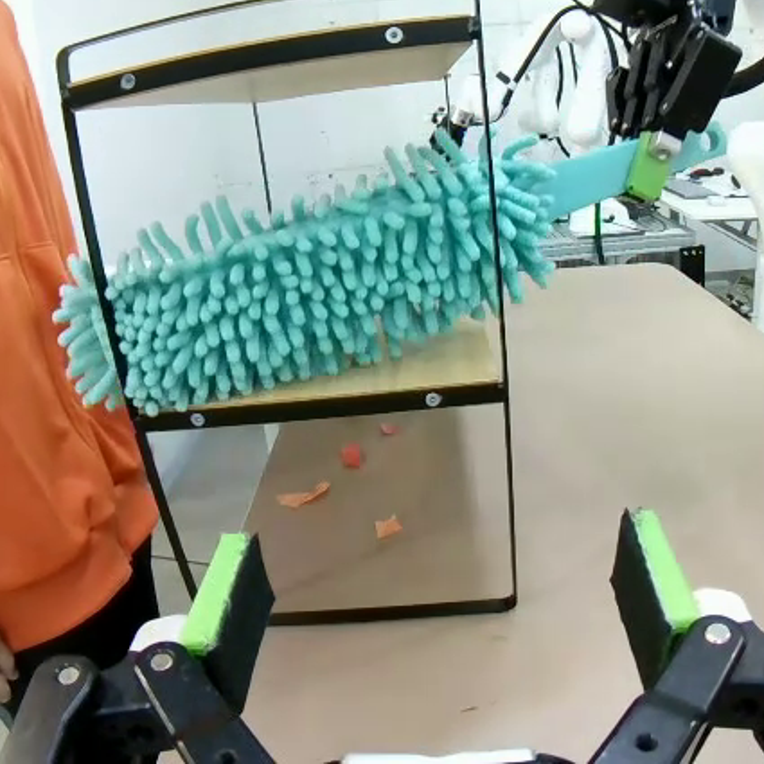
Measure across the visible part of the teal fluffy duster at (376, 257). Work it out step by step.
Actual size ≈ 23.9 cm
Edges: (117, 332), (545, 209)
Apparent size = √((545 - 117)² + (332 - 209)²) = 445 px
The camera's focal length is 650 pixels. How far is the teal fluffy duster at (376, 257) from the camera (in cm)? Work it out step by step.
Distance from the camera = focal length × actual size / apparent size = 650 × 23.9 / 445 = 34.9 cm
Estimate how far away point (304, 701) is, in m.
0.330
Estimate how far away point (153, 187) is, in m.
2.616
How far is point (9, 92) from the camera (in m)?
0.527
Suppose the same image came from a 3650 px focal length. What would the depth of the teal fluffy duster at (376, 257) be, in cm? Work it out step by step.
Distance from the camera = focal length × actual size / apparent size = 3650 × 23.9 / 445 = 196.0 cm
